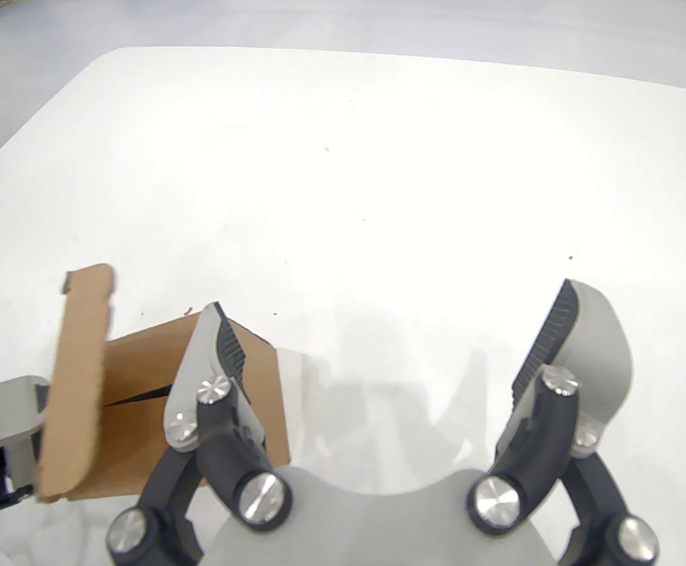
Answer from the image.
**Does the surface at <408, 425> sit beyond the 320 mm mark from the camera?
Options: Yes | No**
No

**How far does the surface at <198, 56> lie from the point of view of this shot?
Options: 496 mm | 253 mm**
496 mm

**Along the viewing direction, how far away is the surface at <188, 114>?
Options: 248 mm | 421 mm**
421 mm

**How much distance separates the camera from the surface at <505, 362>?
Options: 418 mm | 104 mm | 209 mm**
209 mm

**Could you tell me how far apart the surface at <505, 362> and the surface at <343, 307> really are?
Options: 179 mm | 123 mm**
123 mm

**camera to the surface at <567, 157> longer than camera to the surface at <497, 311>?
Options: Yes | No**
Yes

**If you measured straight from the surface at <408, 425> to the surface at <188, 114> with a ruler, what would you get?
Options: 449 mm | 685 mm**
449 mm

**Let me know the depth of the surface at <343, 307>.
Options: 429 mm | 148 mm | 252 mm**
252 mm

